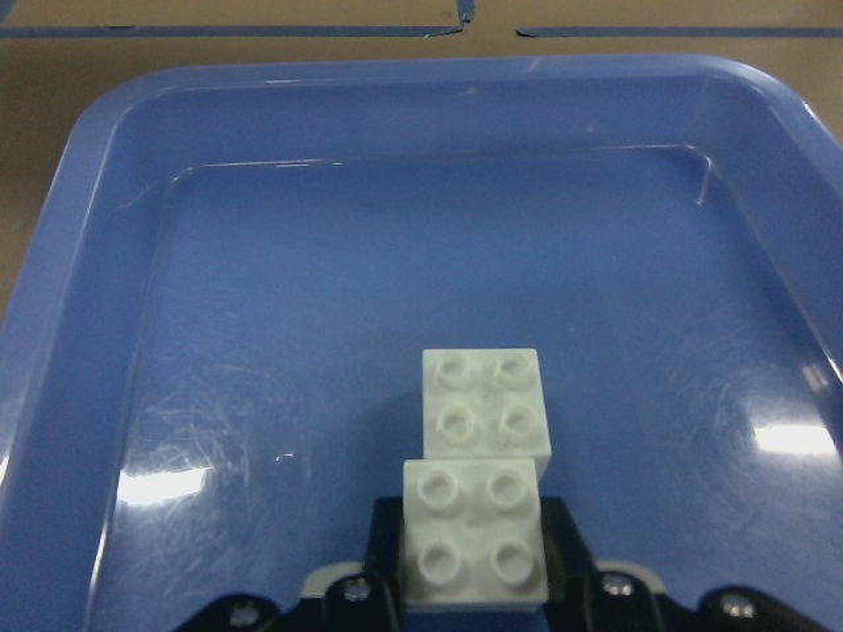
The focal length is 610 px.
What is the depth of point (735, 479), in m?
0.17
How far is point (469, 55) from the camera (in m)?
0.30
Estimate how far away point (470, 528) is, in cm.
13.5
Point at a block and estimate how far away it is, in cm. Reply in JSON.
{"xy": [472, 510], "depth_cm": 13.7}
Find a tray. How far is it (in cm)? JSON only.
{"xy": [261, 236], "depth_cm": 22.0}
